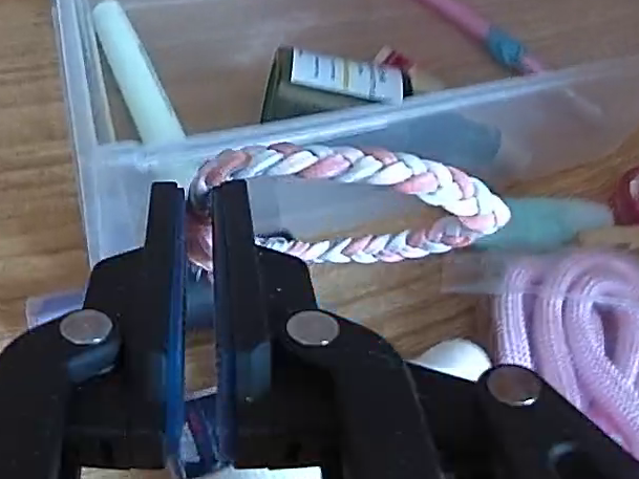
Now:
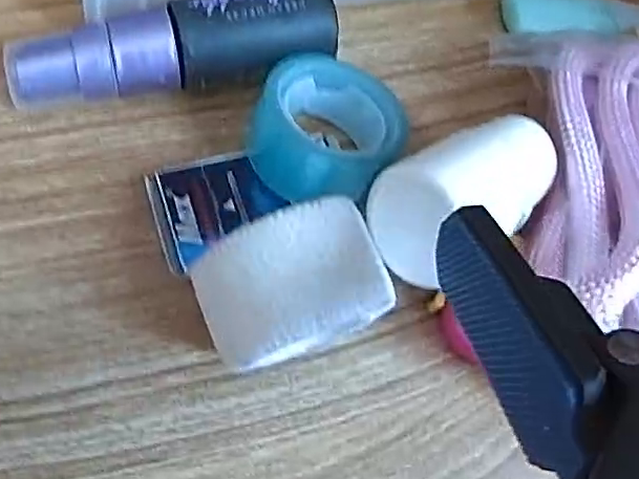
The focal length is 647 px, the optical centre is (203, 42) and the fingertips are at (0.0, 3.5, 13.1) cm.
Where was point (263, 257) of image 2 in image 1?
out of view
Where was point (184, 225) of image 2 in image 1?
[184, 447]
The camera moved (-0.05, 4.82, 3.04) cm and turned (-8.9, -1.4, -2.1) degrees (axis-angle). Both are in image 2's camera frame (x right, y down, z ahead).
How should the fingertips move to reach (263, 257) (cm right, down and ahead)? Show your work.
Match in image 1: out of view, so can't triangulate
Depth ≈ 11.6 cm
Right of the camera = (x - centre x) * depth / focal length = (263 - 203) * 11.6 / 647 = 1.1 cm
Down from the camera = (y - centre y) * depth / focal length = (257 - 42) * 11.6 / 647 = 3.9 cm
From the fingertips = (right, down, depth) - fingertips = (1.1, 3.9, 11.6) - (0.0, 3.5, 13.1) = (1.1, 0.4, -1.5) cm
Between the fingers? yes
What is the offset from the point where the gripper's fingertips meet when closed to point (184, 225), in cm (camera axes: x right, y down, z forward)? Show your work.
Match in image 1: (184, 447)
Lens distortion: too large to triangulate
Depth ≈ 14.7 cm
Right of the camera = (x - centre x) * depth / focal length = (184 - 203) * 14.7 / 647 = -0.4 cm
Down from the camera = (y - centre y) * depth / focal length = (225 - 42) * 14.7 / 647 = 4.2 cm
From the fingertips = (right, down, depth) - fingertips = (-0.4, 4.2, 14.7) - (0.0, 3.5, 13.1) = (-0.4, 0.7, 1.6) cm
Between the fingers? maybe
